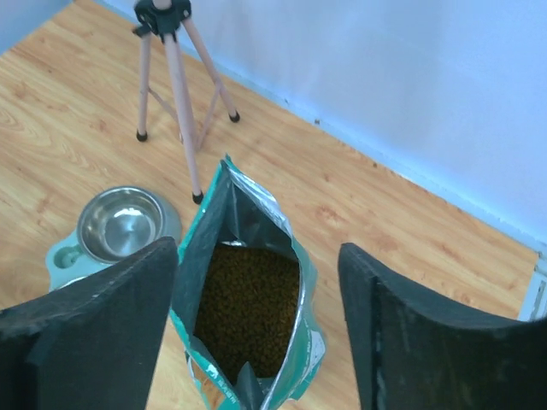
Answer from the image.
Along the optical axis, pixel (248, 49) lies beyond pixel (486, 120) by 16.3cm.
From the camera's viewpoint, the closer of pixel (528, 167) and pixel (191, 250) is pixel (191, 250).
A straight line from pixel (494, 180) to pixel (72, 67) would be 84.7cm long.
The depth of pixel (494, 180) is 63.7cm.
